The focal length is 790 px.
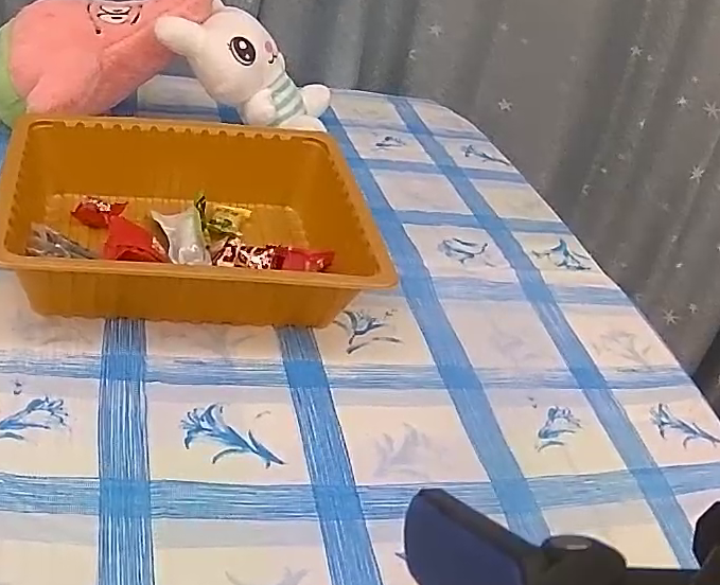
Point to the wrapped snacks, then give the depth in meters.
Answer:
[186,237], 0.573 meters

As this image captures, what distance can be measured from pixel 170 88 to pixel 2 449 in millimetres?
586

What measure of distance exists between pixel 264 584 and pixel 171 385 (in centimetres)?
15.4

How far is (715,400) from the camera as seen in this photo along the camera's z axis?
162.4 cm

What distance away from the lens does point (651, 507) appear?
1.620ft

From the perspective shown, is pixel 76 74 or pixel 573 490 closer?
pixel 573 490

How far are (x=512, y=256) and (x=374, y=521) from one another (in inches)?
13.98

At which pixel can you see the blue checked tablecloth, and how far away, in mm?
[64,481], 396 mm

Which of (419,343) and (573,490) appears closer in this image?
(573,490)

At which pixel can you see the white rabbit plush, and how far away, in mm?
[255, 63], 714 mm

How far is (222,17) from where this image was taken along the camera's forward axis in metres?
0.721

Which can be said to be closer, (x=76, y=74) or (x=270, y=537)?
(x=270, y=537)

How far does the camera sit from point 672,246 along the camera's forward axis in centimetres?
136.5

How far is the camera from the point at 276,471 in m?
0.446

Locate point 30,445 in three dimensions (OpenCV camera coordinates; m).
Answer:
(-0.182, 0.087, 0.410)

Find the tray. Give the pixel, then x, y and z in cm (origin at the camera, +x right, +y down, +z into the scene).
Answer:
(188, 296), at (-11.2, 0.2, 51.0)

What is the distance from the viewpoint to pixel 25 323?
1.618 ft

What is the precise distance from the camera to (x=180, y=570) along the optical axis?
371 millimetres

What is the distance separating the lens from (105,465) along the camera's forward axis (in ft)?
1.359

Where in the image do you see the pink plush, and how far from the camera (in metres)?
(101, 41), 0.693 metres

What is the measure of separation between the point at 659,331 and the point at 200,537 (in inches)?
48.77

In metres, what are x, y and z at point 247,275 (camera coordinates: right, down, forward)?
(-0.071, -0.011, 0.497)
